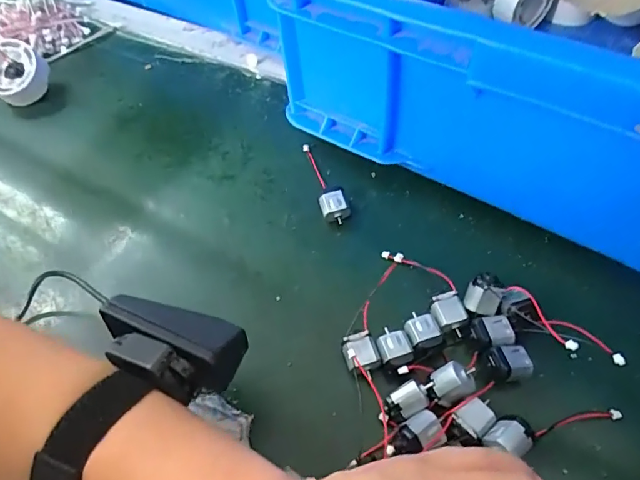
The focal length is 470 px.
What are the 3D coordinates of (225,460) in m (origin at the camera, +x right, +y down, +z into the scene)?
(-0.039, 0.090, 0.193)

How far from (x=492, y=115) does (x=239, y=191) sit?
0.19m

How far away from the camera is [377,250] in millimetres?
331

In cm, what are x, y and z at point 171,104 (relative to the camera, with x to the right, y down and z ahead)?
(-14.2, -13.0, 45.3)

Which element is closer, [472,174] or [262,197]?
[472,174]

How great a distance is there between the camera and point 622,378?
26.6cm

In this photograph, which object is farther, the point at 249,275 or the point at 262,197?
the point at 262,197

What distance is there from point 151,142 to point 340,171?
0.594ft

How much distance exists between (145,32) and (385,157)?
342 mm

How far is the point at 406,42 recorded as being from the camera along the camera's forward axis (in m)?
0.27

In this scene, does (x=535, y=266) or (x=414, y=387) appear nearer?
(x=414, y=387)

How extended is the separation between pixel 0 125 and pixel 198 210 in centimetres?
23.4

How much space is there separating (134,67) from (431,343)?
1.329ft

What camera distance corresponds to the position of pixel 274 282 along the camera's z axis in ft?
1.06

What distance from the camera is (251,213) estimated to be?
361 millimetres

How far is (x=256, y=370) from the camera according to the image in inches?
11.38

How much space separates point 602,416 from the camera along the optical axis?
0.26 metres

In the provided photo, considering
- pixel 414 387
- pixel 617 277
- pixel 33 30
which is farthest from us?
pixel 33 30

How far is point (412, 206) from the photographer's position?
349 millimetres

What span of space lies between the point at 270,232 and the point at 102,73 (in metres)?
0.29

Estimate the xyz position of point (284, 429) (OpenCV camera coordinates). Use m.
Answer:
(-0.021, 0.110, 0.274)

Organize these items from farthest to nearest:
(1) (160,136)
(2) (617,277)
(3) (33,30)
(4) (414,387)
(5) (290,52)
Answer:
(3) (33,30)
(1) (160,136)
(5) (290,52)
(2) (617,277)
(4) (414,387)

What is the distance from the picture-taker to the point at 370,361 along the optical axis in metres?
0.27
